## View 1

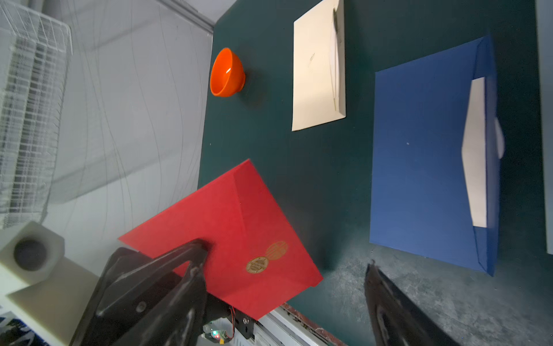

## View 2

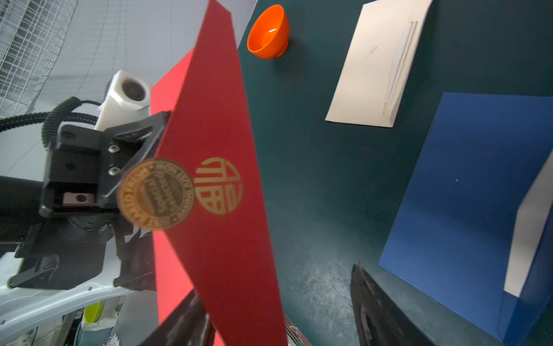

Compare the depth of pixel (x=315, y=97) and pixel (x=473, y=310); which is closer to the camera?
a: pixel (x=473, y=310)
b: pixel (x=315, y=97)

a

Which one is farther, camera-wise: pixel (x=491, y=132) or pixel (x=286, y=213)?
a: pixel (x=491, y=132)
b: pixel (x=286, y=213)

b

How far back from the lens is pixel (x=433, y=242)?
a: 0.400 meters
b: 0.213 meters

b

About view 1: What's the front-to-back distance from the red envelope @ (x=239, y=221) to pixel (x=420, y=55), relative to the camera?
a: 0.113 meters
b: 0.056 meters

b

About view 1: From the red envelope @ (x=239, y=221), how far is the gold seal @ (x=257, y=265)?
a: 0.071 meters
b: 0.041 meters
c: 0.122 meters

a

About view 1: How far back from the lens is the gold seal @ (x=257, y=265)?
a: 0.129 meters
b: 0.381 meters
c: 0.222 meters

c

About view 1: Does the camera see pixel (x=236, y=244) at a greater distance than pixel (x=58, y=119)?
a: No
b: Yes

a

